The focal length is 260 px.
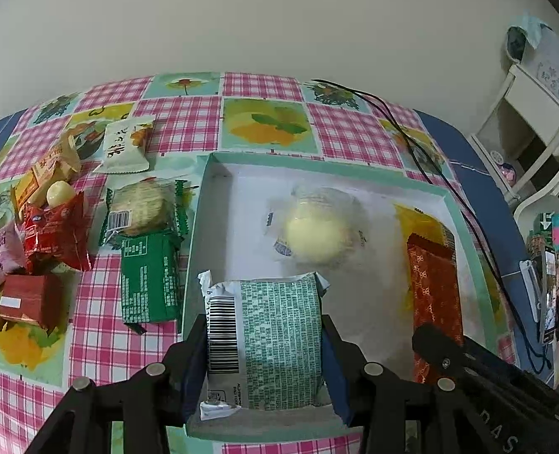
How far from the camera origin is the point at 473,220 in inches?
12.11

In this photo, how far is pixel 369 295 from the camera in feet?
0.69

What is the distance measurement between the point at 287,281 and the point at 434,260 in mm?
113

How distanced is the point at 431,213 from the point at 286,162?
197 mm

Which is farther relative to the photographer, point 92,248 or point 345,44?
point 345,44

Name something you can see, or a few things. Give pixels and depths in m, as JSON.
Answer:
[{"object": "tray", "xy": [447, 219], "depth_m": 0.279}, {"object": "checked cloth", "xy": [263, 90], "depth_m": 0.360}]

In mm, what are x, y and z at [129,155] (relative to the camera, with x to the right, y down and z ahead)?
(-154, -80, 230)

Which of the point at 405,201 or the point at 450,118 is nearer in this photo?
the point at 405,201

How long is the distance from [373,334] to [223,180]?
0.20m

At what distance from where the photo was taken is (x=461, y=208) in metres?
0.32

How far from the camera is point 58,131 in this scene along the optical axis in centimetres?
25.9

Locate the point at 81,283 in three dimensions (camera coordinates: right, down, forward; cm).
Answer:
(-16.9, 4.4, 16.8)

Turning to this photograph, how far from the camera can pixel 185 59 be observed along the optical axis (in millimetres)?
354

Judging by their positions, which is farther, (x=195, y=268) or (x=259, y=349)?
(x=195, y=268)

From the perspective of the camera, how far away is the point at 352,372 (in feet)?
0.24

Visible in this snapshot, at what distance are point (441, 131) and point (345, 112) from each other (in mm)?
260

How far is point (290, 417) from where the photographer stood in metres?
0.14

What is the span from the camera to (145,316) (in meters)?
0.14
